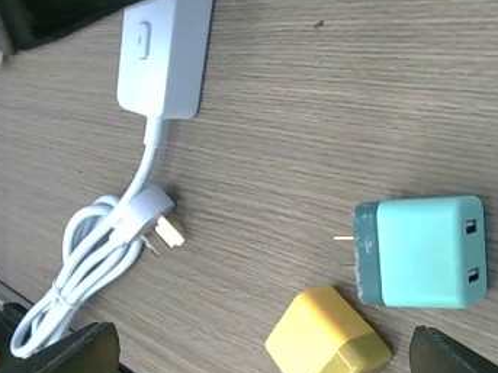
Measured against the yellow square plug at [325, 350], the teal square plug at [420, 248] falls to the right in the image.
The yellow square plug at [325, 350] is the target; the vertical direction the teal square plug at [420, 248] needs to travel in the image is down.
